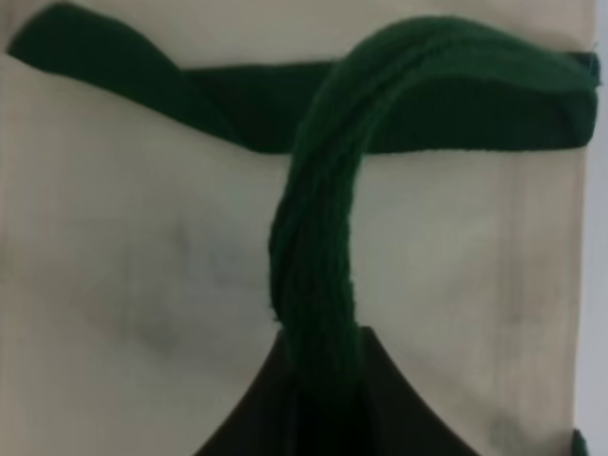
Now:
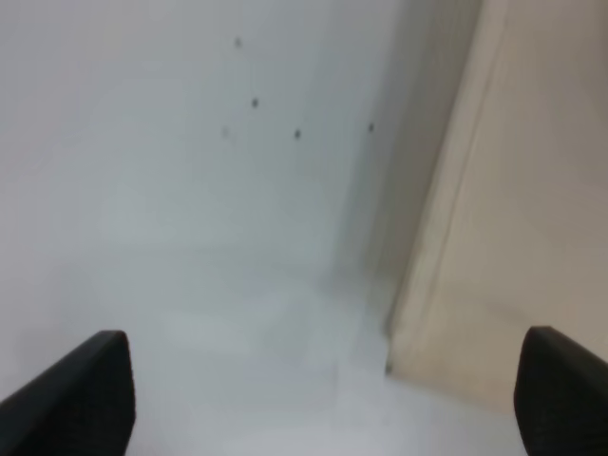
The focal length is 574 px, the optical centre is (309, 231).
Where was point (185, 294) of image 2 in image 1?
out of view
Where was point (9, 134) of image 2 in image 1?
out of view
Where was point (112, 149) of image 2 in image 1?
out of view
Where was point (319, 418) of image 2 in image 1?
out of view
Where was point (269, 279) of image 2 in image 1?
out of view
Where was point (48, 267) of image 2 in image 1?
out of view
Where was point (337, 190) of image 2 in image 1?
out of view
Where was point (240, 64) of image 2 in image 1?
out of view
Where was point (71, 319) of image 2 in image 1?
out of view
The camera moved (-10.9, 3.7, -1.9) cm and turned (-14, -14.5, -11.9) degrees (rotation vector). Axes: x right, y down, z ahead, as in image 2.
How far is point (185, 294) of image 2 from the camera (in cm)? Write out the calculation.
Same point in image 1: out of view, so can't triangulate
Depth ≈ 33.8 cm
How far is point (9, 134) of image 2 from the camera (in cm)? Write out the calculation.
Same point in image 1: out of view, so can't triangulate
Depth ≈ 31.2 cm
